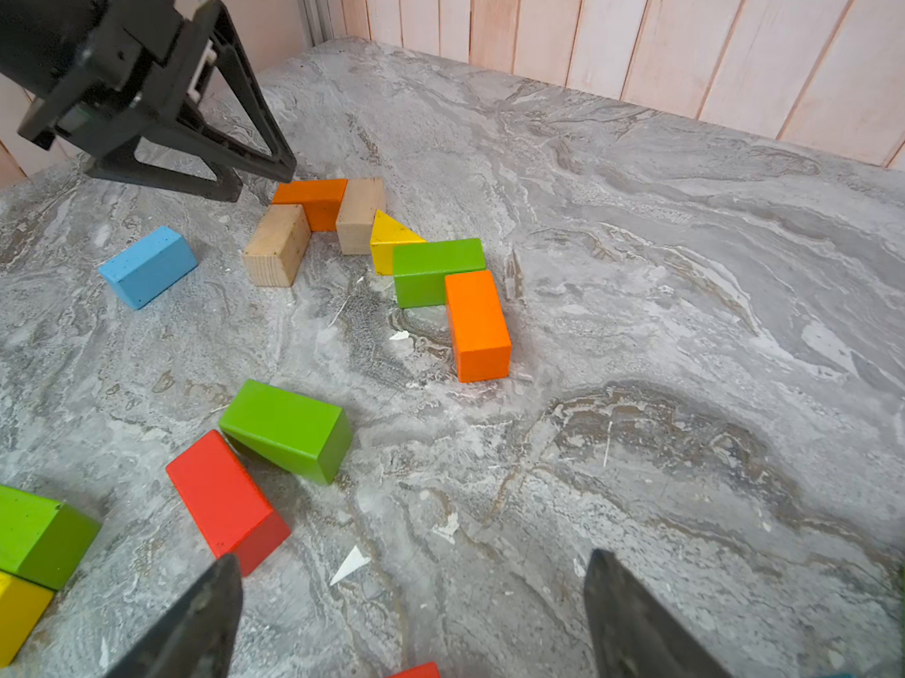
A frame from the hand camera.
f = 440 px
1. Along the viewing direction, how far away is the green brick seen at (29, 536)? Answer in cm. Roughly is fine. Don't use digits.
Twenty centimetres.
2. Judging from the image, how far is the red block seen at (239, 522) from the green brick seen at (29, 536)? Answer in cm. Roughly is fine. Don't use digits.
Ten centimetres.
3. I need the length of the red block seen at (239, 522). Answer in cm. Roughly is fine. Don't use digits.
Six centimetres.
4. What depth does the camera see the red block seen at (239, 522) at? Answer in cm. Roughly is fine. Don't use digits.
Twenty centimetres.
